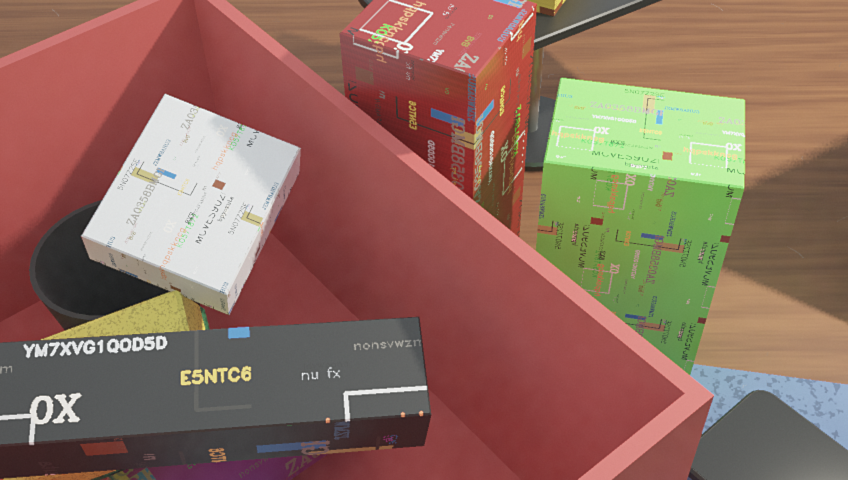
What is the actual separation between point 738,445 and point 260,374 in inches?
10.78

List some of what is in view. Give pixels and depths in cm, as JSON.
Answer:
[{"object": "box", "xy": [193, 204], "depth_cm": 50.7}]

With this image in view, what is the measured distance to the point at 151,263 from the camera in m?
0.492

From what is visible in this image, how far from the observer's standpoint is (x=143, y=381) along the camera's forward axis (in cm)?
45.0

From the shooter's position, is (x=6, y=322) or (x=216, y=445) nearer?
(x=216, y=445)

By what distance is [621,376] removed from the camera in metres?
0.432

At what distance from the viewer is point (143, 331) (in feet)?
1.659

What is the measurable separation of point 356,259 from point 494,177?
100 mm

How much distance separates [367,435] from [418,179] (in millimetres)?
120

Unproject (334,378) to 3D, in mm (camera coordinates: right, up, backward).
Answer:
(-39, -60, -458)

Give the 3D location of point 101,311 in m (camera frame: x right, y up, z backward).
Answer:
(-0.194, -0.043, -0.632)

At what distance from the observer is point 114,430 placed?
1.437 ft

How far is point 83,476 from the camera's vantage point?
1.658 feet

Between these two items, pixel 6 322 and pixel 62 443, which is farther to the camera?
pixel 6 322

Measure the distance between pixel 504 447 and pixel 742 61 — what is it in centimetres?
41.4

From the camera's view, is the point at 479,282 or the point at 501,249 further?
the point at 479,282

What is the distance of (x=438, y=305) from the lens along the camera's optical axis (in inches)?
21.28

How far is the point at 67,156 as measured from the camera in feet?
1.993
